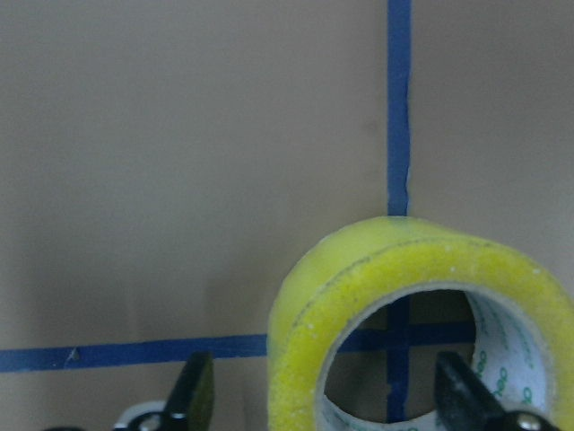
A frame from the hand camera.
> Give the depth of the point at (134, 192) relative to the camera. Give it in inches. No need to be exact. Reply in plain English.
Relative to the camera, the point at (134, 192) sits at a depth of 7 in.
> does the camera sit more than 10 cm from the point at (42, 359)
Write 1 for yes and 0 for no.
1
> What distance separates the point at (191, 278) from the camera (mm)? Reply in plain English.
The depth of the point at (191, 278) is 178 mm.
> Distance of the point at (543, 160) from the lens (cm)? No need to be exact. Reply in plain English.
The camera is separated from the point at (543, 160) by 18 cm.
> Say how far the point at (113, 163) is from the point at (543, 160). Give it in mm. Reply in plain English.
The estimated distance from the point at (543, 160) to the point at (113, 163) is 184 mm.
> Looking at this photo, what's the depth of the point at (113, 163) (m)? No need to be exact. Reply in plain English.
The point at (113, 163) is at a depth of 0.17 m.
